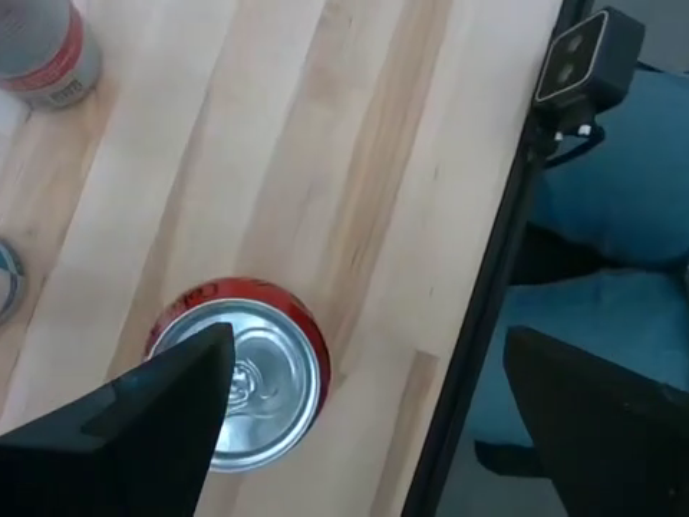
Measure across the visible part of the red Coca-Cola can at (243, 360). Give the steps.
Actual span ≈ 5.9 cm
Edge pixels: (199, 286), (293, 445)
Span in the image = sqrt((293 - 199)^2 + (445 - 286)^2) = 185 px
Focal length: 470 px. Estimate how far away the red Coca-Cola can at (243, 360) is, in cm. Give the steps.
Depth = focal length * actual span / span in the image = 470 * 5.9 / 185 = 15.0 cm
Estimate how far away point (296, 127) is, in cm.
27.0
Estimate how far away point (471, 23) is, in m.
0.288
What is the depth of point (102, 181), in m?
0.252
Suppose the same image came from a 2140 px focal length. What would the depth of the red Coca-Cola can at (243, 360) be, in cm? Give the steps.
Depth = focal length * actual span / span in the image = 2140 * 5.9 / 185 = 68.2 cm
